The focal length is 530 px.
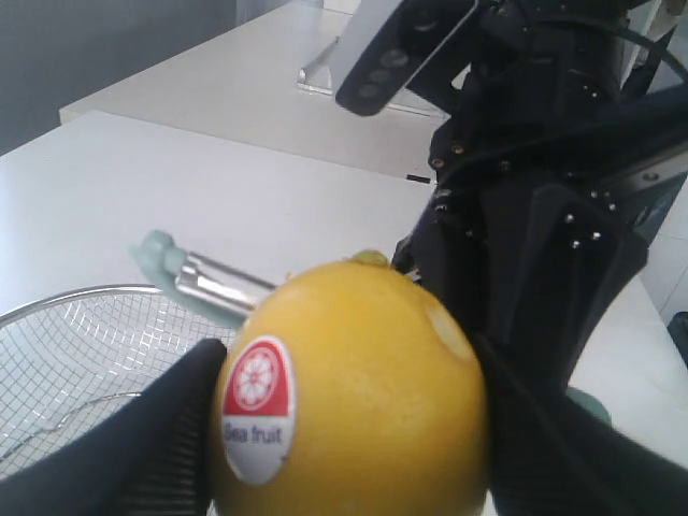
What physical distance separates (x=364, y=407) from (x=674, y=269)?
1.35 meters

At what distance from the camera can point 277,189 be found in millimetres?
680

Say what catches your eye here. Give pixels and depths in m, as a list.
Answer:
- lemon (355, 398): 0.084 m

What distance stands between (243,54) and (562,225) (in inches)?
47.99

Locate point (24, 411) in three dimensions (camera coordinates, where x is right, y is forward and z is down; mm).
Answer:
(-204, 343, 114)

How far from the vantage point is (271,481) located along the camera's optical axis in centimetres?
8.3

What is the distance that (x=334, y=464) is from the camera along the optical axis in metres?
0.08

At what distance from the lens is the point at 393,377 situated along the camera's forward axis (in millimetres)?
87

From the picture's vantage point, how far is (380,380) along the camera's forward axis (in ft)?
0.28

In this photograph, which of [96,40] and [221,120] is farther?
[96,40]

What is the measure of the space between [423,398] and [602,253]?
0.328 feet

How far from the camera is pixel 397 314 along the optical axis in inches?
3.70

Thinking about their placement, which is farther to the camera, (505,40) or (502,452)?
(505,40)

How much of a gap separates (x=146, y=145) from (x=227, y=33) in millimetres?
802

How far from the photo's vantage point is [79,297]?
0.36 metres

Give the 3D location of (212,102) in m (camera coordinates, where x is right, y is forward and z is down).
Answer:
(-0.233, 0.950, -0.235)

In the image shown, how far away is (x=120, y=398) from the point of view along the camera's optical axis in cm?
36.5

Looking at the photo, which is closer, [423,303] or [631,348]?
[423,303]
